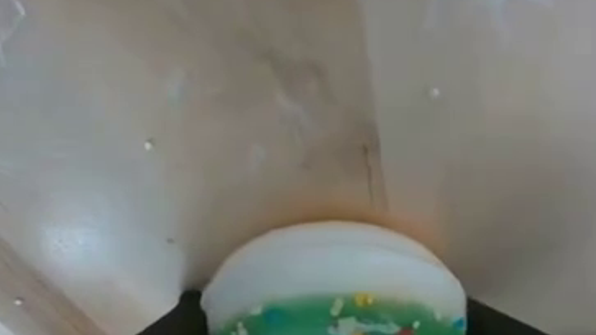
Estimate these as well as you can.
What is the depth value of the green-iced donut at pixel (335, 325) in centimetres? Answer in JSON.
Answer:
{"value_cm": 8.4}
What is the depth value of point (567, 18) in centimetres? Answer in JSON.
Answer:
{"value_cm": 6.5}
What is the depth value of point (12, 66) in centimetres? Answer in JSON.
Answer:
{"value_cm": 6.7}
